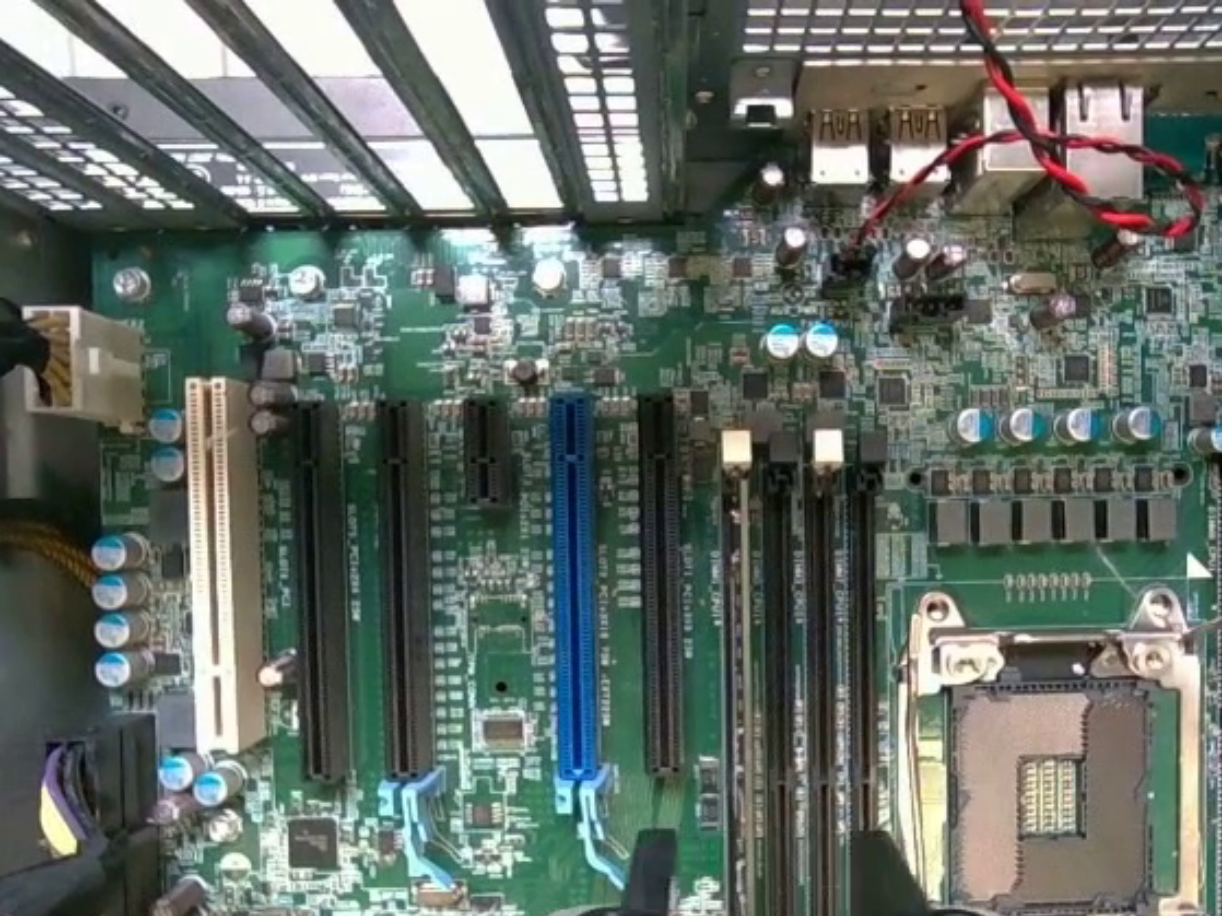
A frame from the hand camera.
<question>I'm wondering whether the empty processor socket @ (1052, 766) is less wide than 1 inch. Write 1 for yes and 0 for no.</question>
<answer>0</answer>
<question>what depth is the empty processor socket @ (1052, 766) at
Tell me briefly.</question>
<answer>Roughly 8.4 inches.</answer>
